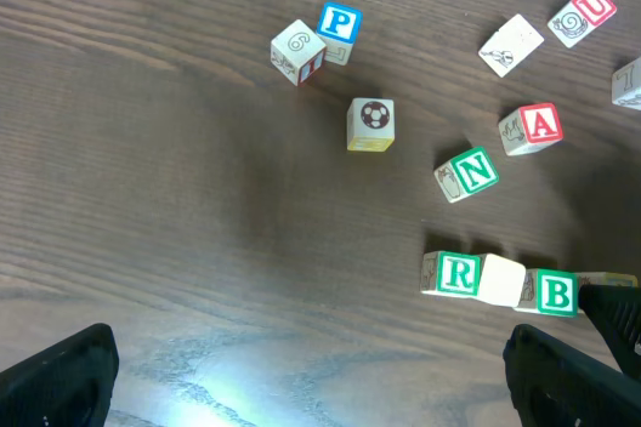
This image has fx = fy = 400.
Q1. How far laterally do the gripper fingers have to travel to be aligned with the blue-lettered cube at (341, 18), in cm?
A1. I'd say 2.6 cm to the right.

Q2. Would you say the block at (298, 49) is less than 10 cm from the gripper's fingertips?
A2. nope

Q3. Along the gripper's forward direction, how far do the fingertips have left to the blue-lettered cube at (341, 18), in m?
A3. Something like 0.259 m.

